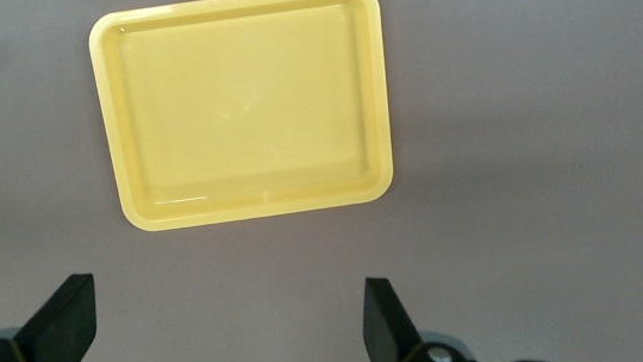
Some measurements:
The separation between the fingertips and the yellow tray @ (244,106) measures 409 millimetres.
